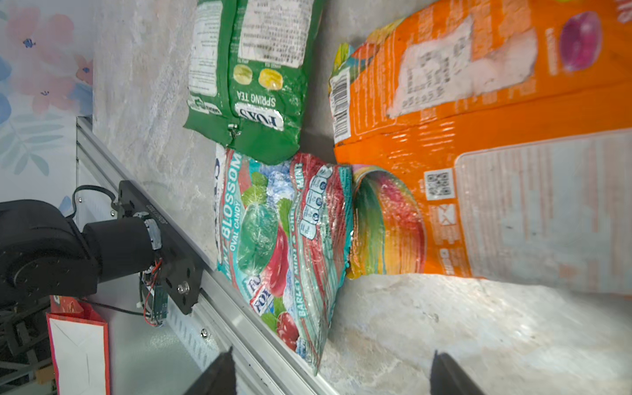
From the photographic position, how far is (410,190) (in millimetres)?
131

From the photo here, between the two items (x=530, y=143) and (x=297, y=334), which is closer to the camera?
(x=530, y=143)

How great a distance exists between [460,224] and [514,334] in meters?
0.07

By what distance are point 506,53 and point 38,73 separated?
25.01 inches

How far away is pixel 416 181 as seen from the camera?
0.13 meters

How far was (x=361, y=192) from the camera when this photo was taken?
15.6 cm

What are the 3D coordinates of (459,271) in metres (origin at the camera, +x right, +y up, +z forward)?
(0.066, -0.032, 0.131)

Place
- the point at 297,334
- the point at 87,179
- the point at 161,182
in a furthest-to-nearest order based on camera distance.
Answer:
the point at 87,179 > the point at 161,182 > the point at 297,334

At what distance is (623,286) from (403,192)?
0.08m

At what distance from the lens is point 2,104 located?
472mm

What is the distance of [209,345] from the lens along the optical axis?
1.051 feet

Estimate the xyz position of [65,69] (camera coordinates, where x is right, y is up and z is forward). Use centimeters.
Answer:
(-39.9, 19.3, 50.4)

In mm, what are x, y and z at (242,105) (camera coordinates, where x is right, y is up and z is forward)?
(-49, 58, 203)

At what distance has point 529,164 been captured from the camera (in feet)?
0.34

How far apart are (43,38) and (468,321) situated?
0.65 metres

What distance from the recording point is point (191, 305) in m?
0.33

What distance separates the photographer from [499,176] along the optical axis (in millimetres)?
108

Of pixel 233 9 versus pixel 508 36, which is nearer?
pixel 508 36

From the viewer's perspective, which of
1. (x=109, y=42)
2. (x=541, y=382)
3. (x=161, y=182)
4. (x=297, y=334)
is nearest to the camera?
(x=541, y=382)

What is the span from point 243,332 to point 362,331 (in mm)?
140

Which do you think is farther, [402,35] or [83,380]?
[83,380]

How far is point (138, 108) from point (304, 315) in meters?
0.34

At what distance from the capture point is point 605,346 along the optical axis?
0.383 ft
